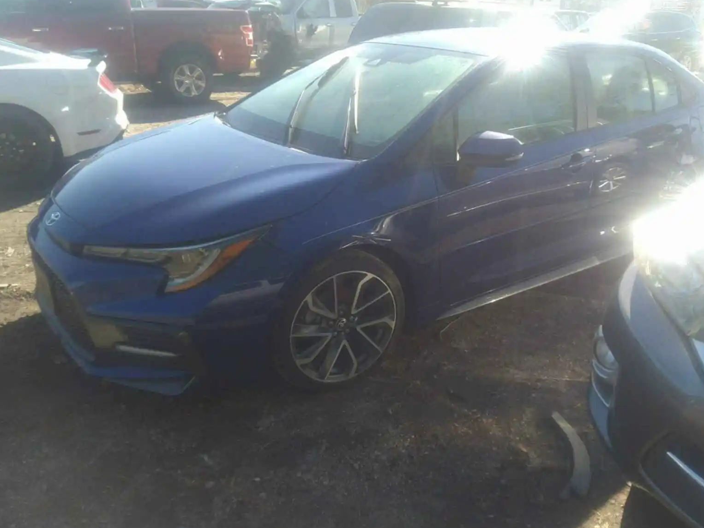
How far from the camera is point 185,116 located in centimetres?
970

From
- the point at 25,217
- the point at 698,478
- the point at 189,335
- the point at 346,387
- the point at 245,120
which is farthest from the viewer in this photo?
the point at 25,217

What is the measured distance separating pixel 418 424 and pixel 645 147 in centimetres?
235

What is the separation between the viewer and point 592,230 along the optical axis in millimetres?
3850

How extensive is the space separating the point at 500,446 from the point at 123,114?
16.5 feet

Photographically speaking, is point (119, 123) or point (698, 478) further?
point (119, 123)

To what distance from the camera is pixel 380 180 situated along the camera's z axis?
302 cm

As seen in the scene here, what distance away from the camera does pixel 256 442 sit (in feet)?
9.24

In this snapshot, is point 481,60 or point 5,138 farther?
point 5,138

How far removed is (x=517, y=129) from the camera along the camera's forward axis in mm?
3518

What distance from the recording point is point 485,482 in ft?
8.58

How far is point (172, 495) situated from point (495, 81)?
2483 millimetres

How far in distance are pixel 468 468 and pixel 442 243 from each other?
41.4 inches

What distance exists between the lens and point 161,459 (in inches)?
108

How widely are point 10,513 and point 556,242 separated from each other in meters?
2.87

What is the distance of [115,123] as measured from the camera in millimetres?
6176

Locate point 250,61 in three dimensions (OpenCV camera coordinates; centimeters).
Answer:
(-171, -343, 1128)

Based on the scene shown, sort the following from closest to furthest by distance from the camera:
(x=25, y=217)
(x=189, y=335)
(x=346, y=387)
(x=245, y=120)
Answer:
(x=189, y=335), (x=346, y=387), (x=245, y=120), (x=25, y=217)

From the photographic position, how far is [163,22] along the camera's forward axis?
10191 millimetres

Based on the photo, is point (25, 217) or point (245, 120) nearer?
point (245, 120)

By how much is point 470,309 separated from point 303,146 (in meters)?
1.20

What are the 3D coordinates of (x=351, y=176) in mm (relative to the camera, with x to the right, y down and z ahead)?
(-3, -396, 2991)

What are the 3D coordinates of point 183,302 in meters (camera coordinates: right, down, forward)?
(-0.67, 0.15, 2.66)
